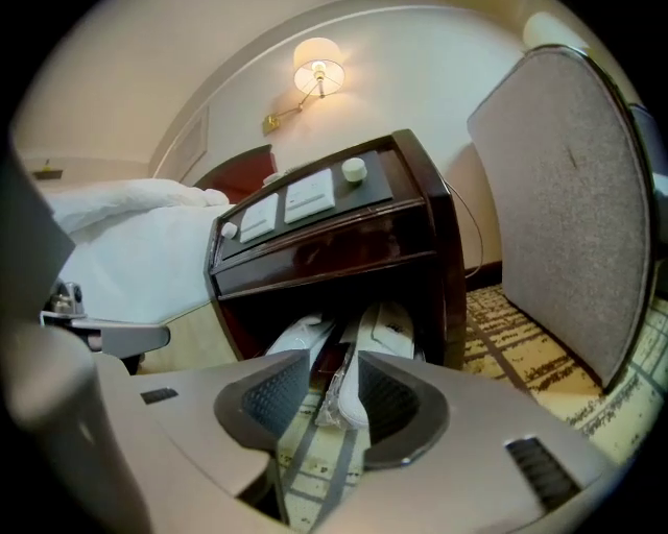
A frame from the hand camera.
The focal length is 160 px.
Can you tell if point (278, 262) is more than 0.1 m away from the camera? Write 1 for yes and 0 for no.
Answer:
1
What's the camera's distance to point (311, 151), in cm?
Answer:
68.7 cm
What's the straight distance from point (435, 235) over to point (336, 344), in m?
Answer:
0.312 m
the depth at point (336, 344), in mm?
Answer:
358 mm
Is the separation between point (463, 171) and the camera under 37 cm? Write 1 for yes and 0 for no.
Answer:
0
